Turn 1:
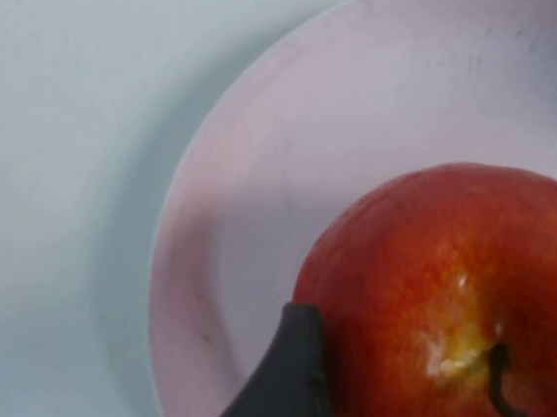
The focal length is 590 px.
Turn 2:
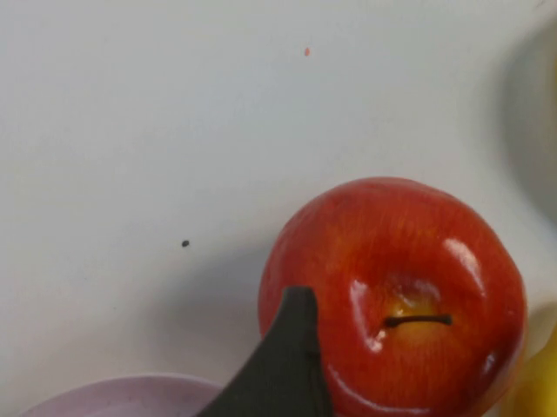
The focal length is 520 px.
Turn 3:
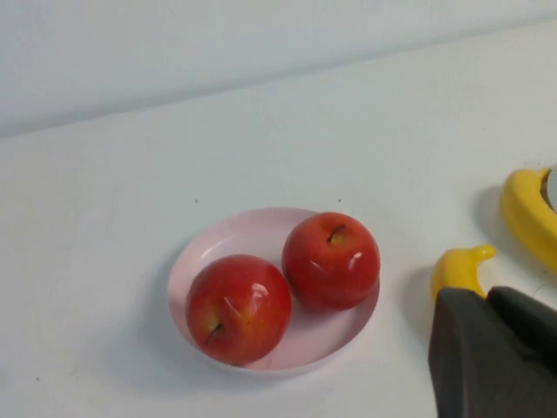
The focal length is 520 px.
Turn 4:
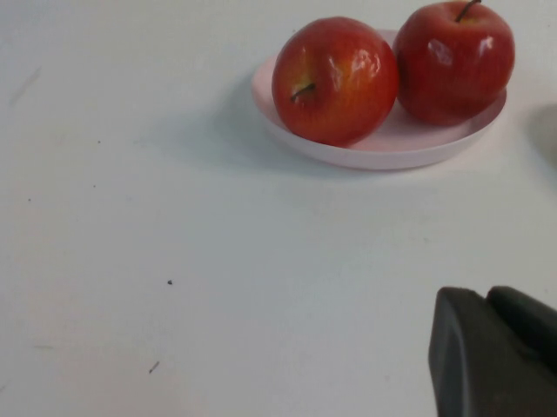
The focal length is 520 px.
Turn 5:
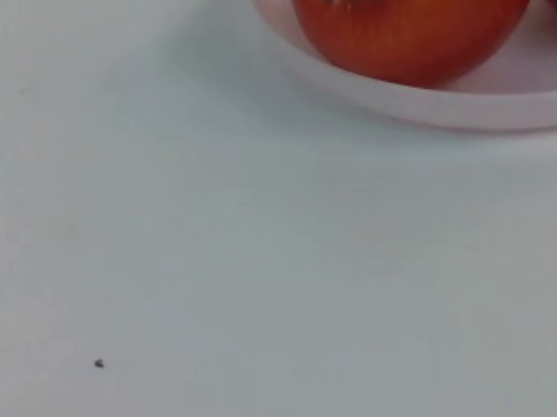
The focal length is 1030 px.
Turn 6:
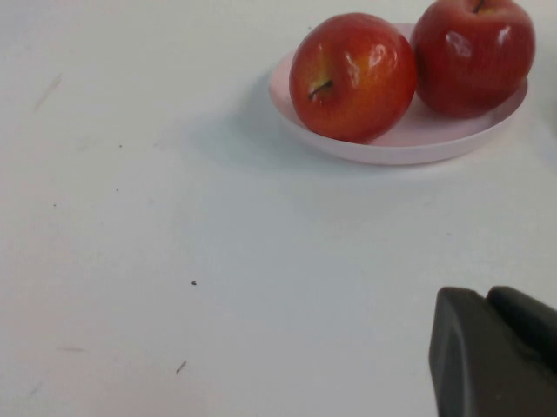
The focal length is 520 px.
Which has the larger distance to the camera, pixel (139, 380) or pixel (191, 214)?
Pixel (191, 214).

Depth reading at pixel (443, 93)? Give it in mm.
336 millimetres.

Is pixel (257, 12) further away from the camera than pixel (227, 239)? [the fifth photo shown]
Yes.

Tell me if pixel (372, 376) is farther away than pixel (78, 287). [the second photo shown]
No.

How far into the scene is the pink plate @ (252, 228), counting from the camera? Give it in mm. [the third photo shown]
519 millimetres.

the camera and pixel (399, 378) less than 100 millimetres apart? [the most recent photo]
No.

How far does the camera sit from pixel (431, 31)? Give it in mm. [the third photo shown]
805 millimetres.

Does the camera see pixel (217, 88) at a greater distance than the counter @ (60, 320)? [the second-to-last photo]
Yes.

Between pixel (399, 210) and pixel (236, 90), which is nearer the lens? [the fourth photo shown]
Pixel (399, 210).

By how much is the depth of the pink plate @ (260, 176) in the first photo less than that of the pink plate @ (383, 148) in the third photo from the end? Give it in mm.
158 millimetres.

